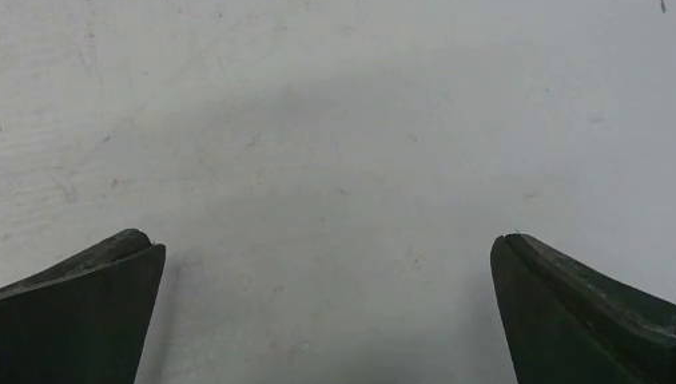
In camera coordinates, the point at (527, 126) has a depth of 0.212 metres.
The nearer to the camera, of the point at (214, 119) and the point at (42, 325), is the point at (42, 325).
Measured from the camera, the point at (523, 106) is 0.215 metres away.
The point at (466, 183) sits 0.199 metres from the camera.
The camera is separated from the point at (417, 110) by 0.205 metres.
A string stretched from the point at (527, 126) to the point at (417, 110) would measure 0.042 metres.
From where the picture was taken, the point at (476, 50) is about 0.219 metres away.
